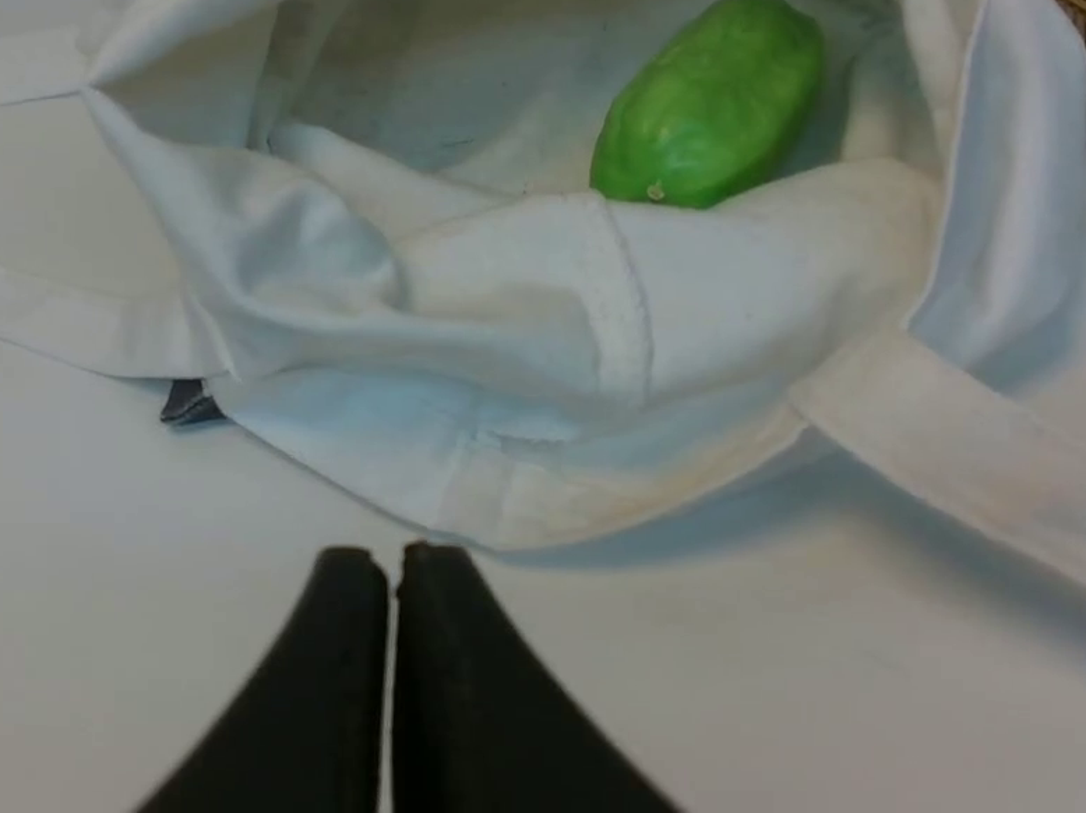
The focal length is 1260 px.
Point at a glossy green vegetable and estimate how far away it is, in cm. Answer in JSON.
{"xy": [711, 110], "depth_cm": 32.1}
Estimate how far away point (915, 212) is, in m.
0.28
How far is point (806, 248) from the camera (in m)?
0.27
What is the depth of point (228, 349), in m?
0.29
